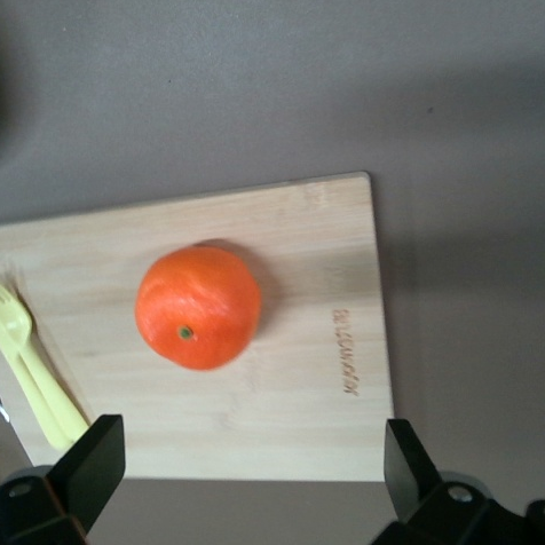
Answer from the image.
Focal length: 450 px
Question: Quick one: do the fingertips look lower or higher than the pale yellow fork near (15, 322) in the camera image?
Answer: Lower

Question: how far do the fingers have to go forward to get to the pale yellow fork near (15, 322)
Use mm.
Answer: 169 mm

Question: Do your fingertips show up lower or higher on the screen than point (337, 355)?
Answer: Lower

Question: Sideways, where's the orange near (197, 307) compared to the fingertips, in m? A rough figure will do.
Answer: 0.04 m to the left

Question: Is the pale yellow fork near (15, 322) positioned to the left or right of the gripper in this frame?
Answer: Left

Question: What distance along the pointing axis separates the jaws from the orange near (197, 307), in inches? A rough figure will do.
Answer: 3 in

